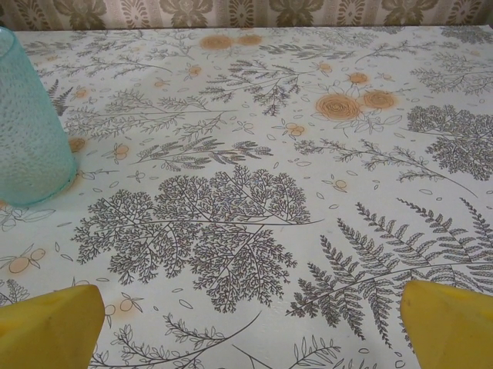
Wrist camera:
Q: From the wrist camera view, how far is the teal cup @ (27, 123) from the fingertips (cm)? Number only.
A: 16.7
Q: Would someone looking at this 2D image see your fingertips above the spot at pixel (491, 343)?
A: yes
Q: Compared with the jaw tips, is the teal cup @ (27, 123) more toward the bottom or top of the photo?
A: top
